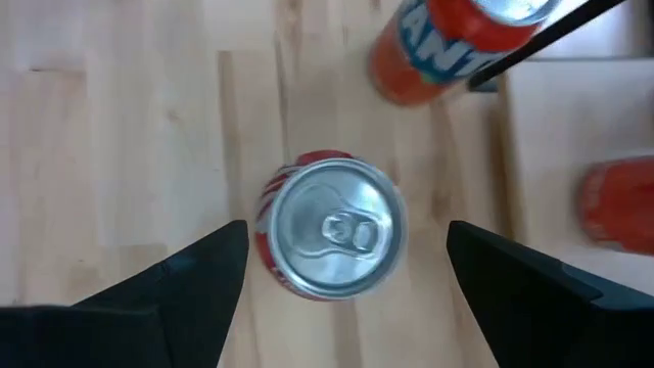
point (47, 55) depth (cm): 22
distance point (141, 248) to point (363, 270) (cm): 17
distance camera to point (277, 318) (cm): 24
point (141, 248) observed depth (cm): 23
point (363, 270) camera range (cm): 13
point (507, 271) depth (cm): 8
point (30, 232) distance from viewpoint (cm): 21
